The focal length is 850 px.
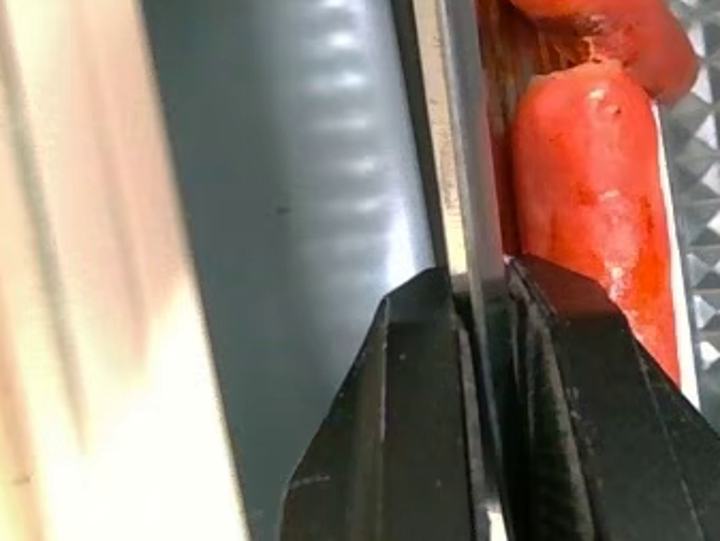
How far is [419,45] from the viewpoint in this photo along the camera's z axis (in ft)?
0.291

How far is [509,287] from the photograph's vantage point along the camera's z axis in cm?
9.0

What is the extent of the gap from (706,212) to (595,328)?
19.8 centimetres

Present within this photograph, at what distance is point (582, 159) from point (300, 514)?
5.6cm

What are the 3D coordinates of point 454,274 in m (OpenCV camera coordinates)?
(0.009, 0.000, 0.085)

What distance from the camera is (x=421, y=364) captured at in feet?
0.242

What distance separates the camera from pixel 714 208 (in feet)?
0.822

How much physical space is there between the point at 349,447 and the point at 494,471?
0.061 feet

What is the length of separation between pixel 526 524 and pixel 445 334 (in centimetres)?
2.0

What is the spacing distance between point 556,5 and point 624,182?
0.075 feet

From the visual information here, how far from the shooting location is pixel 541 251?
10.2cm

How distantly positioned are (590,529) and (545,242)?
0.047 metres

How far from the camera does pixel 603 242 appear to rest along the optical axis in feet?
0.324

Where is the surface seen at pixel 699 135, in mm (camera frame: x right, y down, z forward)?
(104, -41, 249)

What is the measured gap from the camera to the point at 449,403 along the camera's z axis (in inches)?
2.73

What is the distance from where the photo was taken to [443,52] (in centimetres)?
8.5

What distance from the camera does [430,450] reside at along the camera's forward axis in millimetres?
66

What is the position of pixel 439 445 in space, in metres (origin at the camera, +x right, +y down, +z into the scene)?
(0.006, 0.014, 0.066)
